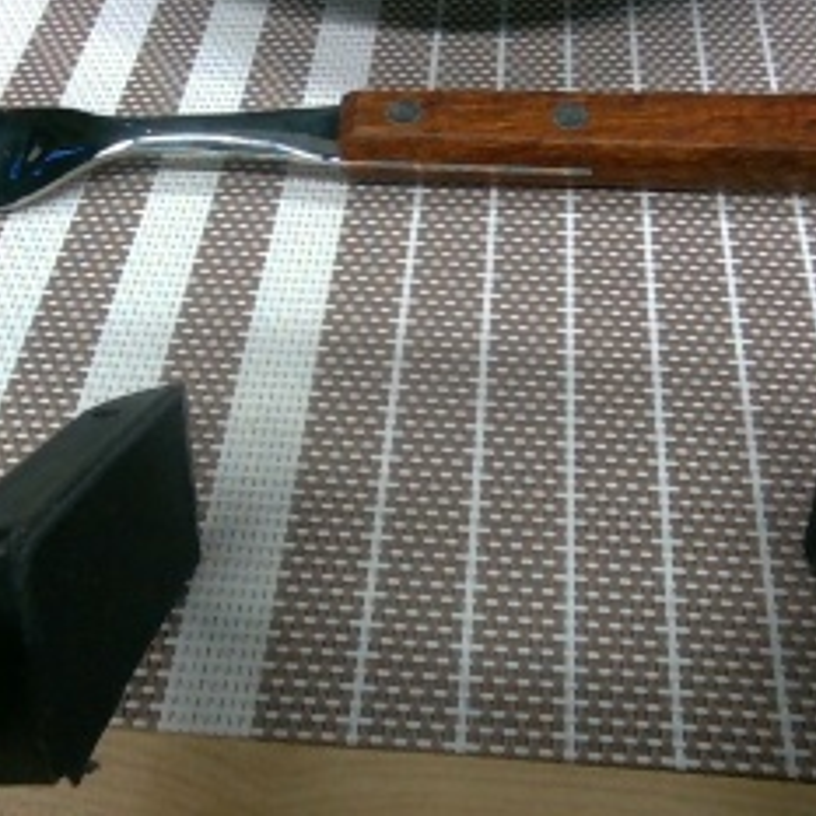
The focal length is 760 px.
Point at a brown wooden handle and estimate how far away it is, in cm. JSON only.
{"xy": [642, 141], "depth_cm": 12.0}
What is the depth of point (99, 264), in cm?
12.3
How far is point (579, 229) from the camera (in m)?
0.126
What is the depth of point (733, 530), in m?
0.102
